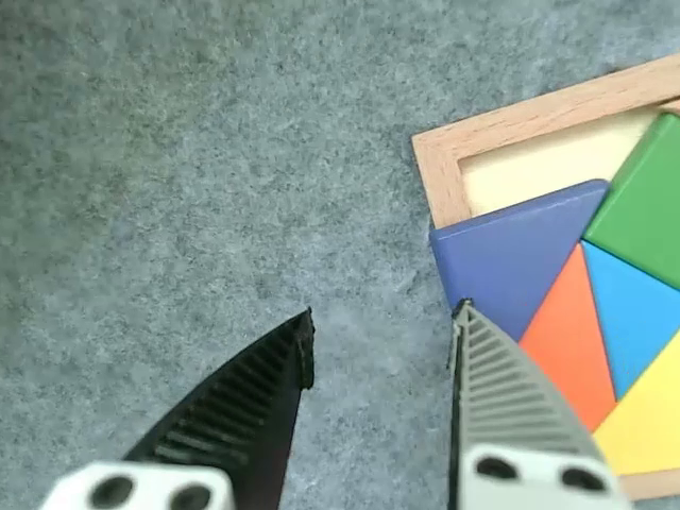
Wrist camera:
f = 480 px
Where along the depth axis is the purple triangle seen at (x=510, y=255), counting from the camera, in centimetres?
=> The purple triangle seen at (x=510, y=255) is at a depth of 12.8 centimetres.
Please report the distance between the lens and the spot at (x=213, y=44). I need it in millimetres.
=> The camera is separated from the spot at (x=213, y=44) by 141 millimetres.
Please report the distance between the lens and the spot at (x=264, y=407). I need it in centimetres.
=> The camera is separated from the spot at (x=264, y=407) by 9.6 centimetres.
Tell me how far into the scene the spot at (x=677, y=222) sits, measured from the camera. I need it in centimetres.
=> Relative to the camera, the spot at (x=677, y=222) sits at a depth of 12.0 centimetres.
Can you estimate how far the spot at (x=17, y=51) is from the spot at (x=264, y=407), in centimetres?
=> distance from the spot at (x=264, y=407) to the spot at (x=17, y=51) is roughly 14.2 centimetres
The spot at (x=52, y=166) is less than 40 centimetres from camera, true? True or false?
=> true
